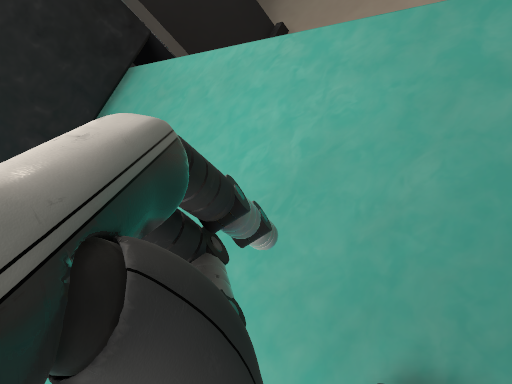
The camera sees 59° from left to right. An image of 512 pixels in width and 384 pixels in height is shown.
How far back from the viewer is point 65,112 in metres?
1.058

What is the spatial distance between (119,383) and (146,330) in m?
0.013

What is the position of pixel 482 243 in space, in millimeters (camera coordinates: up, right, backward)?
(-47, 205, -413)

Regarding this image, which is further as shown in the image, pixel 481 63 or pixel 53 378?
pixel 481 63

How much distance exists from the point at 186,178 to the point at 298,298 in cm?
36.6

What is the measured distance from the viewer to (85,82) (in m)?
1.087

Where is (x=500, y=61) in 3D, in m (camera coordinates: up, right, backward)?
(0.145, 0.272, -0.509)

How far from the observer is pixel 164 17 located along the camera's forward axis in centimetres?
180.6

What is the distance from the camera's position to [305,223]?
1.800ft

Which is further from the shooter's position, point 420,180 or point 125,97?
point 125,97

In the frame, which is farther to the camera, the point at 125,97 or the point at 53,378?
the point at 125,97

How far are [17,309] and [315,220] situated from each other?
1.560ft

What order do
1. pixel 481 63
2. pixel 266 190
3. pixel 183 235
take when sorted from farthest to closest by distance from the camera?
pixel 266 190, pixel 481 63, pixel 183 235

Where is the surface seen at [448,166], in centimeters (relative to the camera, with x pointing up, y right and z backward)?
(2.7, 20.1, -47.6)

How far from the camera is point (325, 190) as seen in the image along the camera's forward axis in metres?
0.558

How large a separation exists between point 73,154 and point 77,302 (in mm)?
40

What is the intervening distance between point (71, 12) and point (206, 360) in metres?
1.125

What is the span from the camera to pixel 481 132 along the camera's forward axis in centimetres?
47.5

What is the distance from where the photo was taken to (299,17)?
2.260 meters

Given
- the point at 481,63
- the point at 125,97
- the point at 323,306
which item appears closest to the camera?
the point at 323,306

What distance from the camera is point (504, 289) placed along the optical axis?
0.382 m

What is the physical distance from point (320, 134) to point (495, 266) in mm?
289

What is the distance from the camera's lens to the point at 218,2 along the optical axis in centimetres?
199.5
